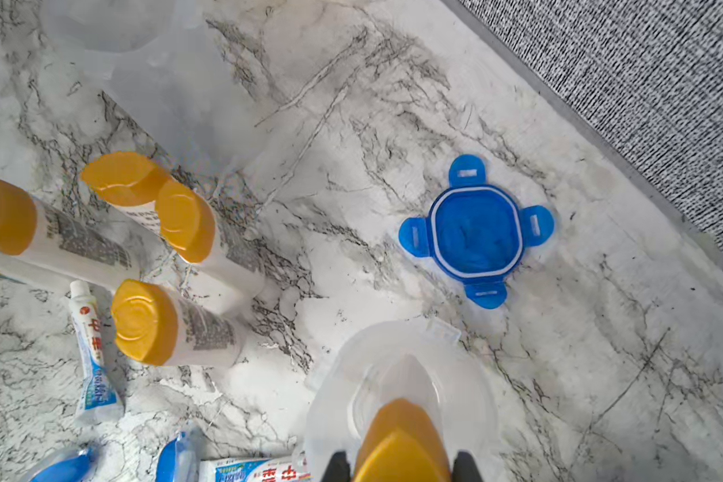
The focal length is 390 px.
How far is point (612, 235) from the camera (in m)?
0.344
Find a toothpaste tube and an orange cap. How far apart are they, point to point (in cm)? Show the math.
Toothpaste tube: pixel (99, 404), depth ~ 27.6 cm
Orange cap: pixel (145, 315), depth ~ 19.2 cm
Offset in the image plane ~ 11.3 cm
Depth offset = 27.6 - 19.2 = 8.4 cm
Total distance = sqrt(offset in the image plane**2 + depth offset**2) = sqrt(11.3**2 + 8.4**2) = 14.1 cm
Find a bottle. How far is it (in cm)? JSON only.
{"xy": [30, 231], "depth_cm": 22.0}
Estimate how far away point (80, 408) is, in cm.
27.0
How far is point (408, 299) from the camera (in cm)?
32.4
